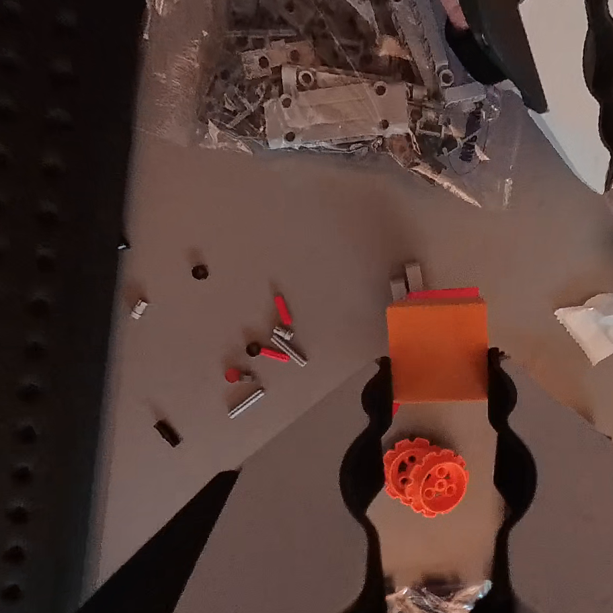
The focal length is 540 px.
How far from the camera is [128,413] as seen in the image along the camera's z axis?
330mm

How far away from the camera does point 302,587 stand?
6.9 cm

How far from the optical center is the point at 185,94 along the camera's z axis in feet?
1.068

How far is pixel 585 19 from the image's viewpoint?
207mm

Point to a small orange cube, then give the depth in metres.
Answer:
[437,351], 0.136 metres

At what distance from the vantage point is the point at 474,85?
0.962 feet

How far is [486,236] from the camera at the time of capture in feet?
1.012

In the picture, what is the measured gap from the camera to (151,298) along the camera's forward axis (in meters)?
0.331
